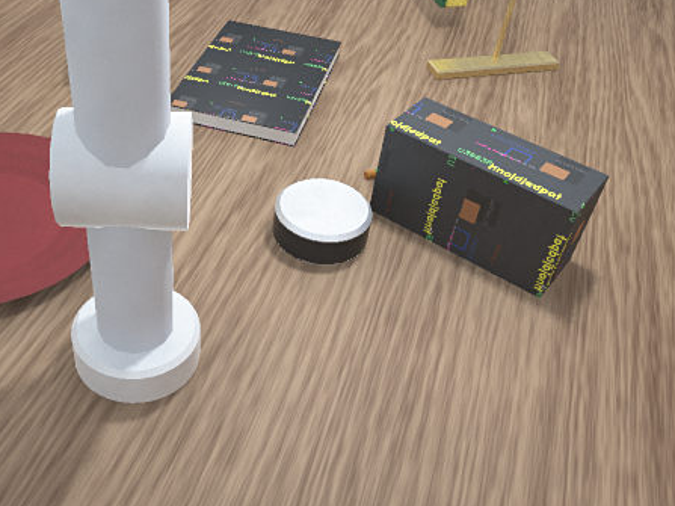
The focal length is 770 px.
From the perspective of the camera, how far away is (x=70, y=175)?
41.1 centimetres

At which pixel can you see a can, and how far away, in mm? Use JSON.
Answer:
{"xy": [322, 222], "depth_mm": 654}

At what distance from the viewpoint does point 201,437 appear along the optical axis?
521 mm

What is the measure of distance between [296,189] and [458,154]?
0.141 metres

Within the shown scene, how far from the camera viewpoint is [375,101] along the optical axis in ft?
2.881

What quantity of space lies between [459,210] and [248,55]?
1.173ft

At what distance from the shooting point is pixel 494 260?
67.8cm

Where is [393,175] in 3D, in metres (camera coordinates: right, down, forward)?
(0.049, -0.068, 0.694)

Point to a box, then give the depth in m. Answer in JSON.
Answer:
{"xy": [483, 194], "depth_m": 0.650}

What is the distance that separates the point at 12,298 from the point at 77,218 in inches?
7.03

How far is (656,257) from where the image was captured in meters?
0.734

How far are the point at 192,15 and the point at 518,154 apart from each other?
52.2 centimetres

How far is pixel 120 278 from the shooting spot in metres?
0.473

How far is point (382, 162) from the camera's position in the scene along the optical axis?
27.29 inches

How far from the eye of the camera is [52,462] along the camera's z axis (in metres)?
0.488

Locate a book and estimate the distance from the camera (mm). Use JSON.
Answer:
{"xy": [257, 82], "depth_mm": 847}

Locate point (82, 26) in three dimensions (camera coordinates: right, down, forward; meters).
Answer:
(-0.123, -0.110, 0.359)
